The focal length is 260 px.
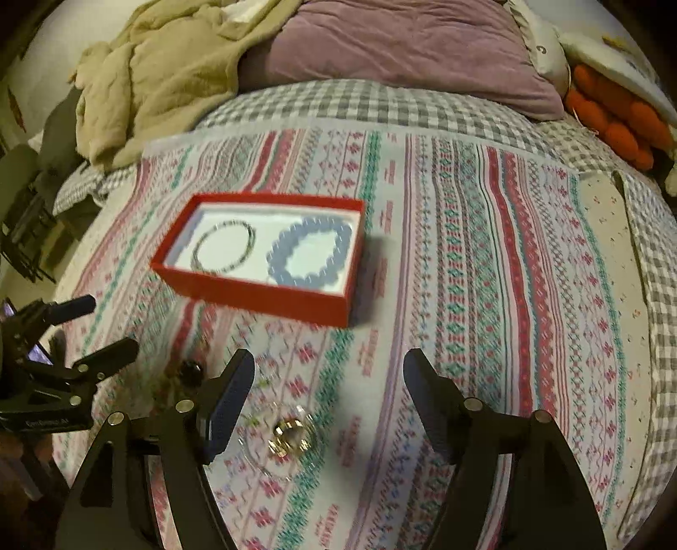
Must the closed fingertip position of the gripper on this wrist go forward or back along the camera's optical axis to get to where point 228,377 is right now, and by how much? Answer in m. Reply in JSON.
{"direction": "back", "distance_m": 0.041}

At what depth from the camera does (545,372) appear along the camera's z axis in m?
0.173

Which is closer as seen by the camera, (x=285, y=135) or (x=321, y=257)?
(x=321, y=257)

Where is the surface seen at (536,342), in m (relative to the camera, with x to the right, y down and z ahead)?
(0.198, 0.054, 0.190)

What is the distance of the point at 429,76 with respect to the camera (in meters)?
0.429

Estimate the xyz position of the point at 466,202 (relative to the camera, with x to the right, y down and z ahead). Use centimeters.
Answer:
(16.3, -10.1, 27.5)

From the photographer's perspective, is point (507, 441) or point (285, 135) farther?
point (285, 135)

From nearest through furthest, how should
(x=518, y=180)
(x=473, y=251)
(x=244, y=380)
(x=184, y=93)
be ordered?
(x=244, y=380), (x=473, y=251), (x=518, y=180), (x=184, y=93)

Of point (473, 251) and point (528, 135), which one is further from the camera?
point (528, 135)

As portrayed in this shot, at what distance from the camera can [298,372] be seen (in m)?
0.208

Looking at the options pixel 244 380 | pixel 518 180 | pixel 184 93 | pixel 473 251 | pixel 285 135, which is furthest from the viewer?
pixel 184 93

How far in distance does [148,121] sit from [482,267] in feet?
2.718

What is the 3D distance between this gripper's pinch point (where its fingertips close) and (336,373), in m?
0.083

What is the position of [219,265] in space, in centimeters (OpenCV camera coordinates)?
(-10.5, -1.9, 22.8)

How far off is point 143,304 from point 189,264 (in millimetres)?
97

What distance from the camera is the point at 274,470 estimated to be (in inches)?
6.57

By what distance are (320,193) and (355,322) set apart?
0.169 meters

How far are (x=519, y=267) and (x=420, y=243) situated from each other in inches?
4.62

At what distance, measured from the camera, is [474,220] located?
263 millimetres

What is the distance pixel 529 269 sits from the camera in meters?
0.227

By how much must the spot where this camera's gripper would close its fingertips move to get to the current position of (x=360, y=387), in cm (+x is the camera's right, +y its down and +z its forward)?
(2.2, 4.4, 6.7)

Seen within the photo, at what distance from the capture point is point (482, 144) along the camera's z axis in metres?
0.294

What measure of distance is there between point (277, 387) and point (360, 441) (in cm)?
8.1

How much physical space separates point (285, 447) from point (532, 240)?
34.0 cm

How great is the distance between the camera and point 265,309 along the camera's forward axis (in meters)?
0.224

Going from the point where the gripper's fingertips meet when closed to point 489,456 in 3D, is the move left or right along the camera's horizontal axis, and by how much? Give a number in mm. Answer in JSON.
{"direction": "right", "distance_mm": 41}

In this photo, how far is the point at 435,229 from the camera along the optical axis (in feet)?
0.865
